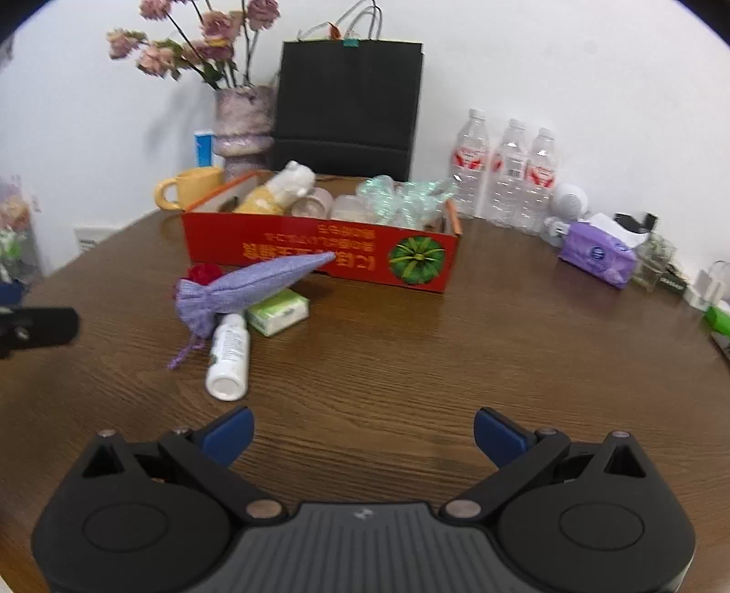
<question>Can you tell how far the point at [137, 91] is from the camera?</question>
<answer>approximately 24.0 inches</answer>
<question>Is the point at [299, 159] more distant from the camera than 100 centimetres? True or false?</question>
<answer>false</answer>
